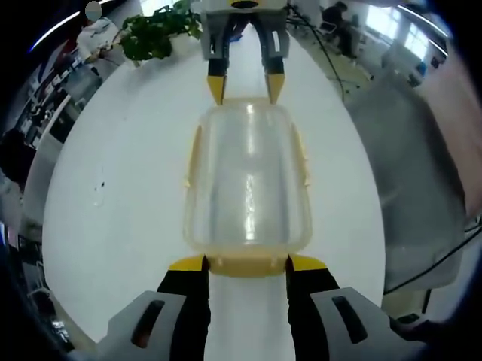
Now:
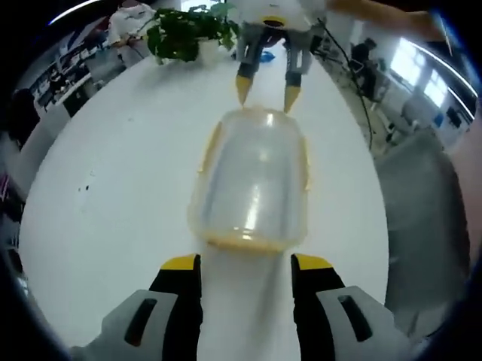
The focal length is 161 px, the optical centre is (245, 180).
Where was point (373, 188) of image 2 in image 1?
[348, 129]
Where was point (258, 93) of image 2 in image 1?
[232, 71]
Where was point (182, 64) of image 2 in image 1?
[158, 61]
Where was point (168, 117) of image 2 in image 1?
[159, 108]
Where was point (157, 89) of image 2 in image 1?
[142, 89]
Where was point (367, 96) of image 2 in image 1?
[345, 54]
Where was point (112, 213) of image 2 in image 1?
[130, 195]
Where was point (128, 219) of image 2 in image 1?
[144, 194]
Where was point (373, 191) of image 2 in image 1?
[347, 131]
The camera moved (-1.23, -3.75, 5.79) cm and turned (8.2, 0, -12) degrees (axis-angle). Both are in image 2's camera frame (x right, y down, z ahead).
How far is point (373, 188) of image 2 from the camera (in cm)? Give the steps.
Same point in image 1: (348, 129)
Lens distortion: too large to triangulate
Estimated depth ≈ 24.1 cm
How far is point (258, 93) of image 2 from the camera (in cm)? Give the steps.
Same point in image 1: (232, 71)
Lens distortion: too large to triangulate
Estimated depth ≈ 37.2 cm
